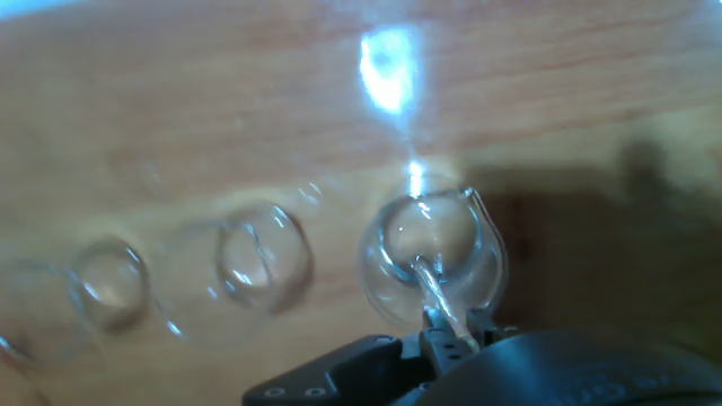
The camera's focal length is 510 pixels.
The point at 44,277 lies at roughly 0.443 metres from the camera.
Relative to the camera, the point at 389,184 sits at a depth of 0.399 metres.
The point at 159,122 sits 0.409 metres from the camera.
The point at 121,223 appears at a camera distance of 0.428 metres.
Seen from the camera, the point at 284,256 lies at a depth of 0.417 metres.
